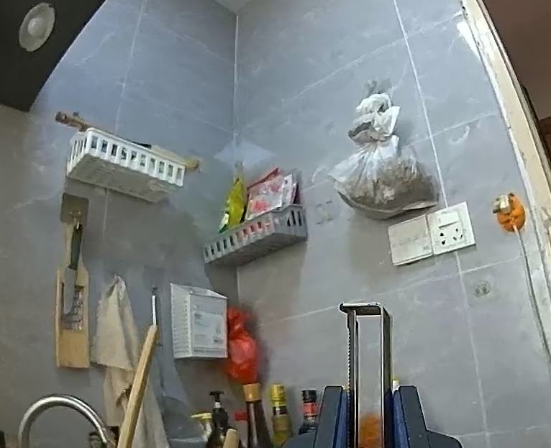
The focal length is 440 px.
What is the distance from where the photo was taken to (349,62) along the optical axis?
1.081 metres

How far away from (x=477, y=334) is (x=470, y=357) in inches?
1.67

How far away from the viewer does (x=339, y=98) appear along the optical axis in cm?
107.1

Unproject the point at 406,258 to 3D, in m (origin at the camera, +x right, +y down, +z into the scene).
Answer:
(0.253, 0.065, 0.829)

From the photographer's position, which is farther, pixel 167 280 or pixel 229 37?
pixel 229 37

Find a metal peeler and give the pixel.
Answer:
[367,379]

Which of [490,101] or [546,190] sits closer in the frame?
[546,190]

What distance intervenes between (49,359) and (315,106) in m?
0.855

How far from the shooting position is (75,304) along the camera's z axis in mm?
800

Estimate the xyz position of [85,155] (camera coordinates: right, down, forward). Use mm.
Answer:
(-376, -141, 810)

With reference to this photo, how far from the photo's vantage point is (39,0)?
595 millimetres

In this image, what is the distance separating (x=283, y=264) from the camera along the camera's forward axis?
1059mm

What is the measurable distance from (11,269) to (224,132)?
75.7cm

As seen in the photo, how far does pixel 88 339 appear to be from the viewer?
31.17 inches

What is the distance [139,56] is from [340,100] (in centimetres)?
57.2

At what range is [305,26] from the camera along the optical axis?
49.29 inches

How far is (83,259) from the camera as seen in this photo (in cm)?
85.5

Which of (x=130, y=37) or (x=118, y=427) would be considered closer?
(x=118, y=427)
